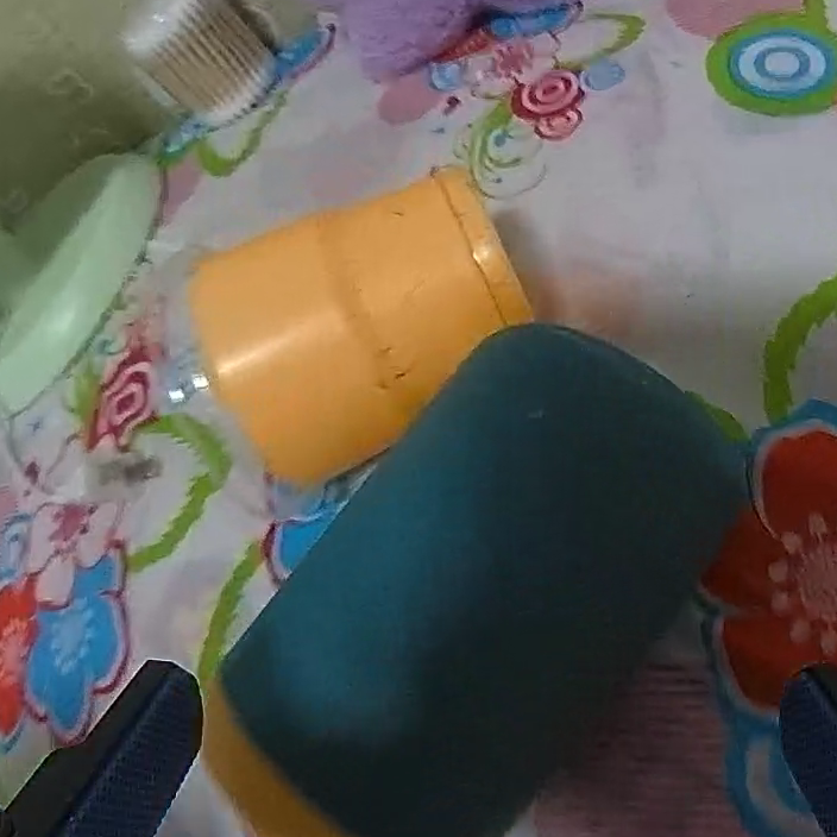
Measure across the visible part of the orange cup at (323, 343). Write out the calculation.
Physical size ≈ 7.3 cm
Endpoints: (211, 390), (510, 266)
Size in pixels = sqrt((510 - 211)^2 + (390 - 266)^2) = 324 px
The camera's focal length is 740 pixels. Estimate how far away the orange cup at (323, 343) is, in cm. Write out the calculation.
Distance = focal length * physical size / size in pixels = 740 * 7.3 / 324 = 16.7 cm
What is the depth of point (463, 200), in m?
0.16
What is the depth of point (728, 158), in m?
0.20
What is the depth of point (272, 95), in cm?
33.5
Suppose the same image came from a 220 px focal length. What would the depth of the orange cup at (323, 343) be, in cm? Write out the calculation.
Distance = focal length * physical size / size in pixels = 220 * 7.3 / 324 = 5.0 cm
